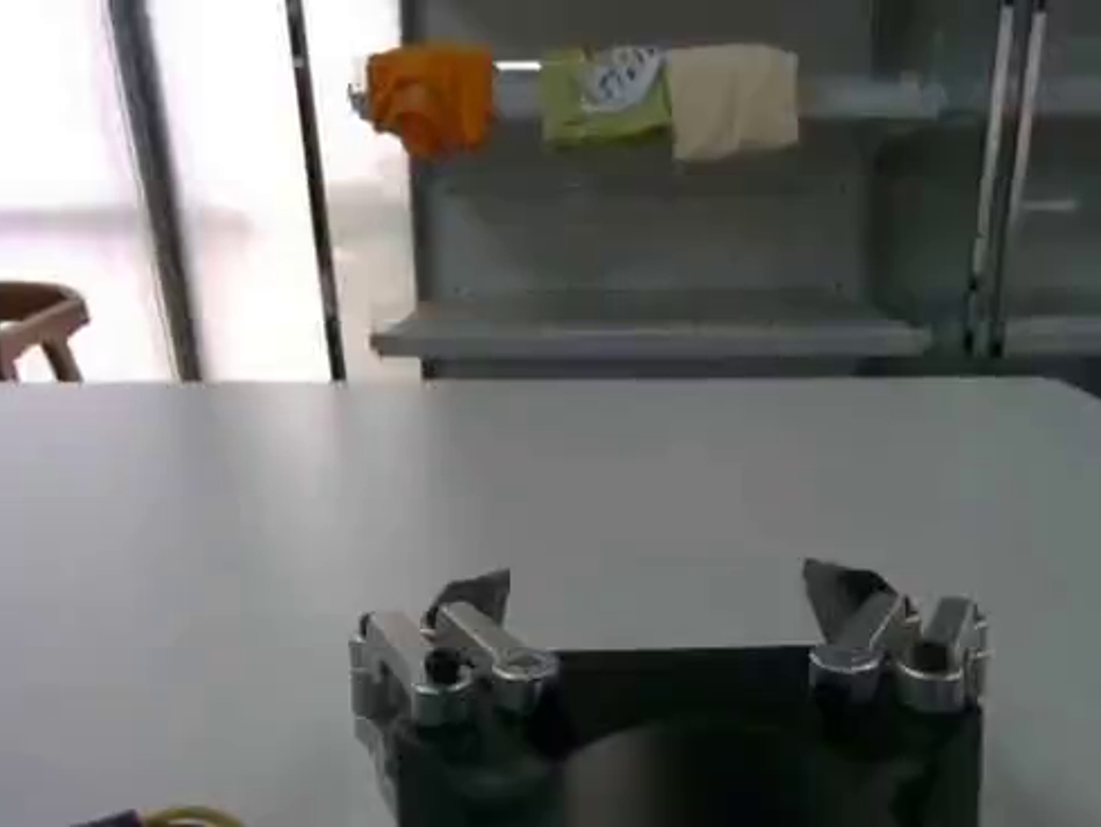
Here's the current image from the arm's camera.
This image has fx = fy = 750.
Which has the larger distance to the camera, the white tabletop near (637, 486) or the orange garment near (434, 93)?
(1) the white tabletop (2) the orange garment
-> (2) the orange garment
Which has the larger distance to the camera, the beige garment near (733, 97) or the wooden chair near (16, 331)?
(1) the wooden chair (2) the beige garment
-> (1) the wooden chair
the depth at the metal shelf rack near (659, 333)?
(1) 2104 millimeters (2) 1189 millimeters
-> (2) 1189 millimeters
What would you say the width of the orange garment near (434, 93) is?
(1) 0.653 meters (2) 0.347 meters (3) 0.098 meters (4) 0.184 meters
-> (4) 0.184 meters
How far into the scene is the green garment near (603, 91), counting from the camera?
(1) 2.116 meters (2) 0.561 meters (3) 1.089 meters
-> (3) 1.089 meters
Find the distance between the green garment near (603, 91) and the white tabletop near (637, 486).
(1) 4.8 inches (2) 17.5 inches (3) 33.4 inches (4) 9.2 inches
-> (3) 33.4 inches
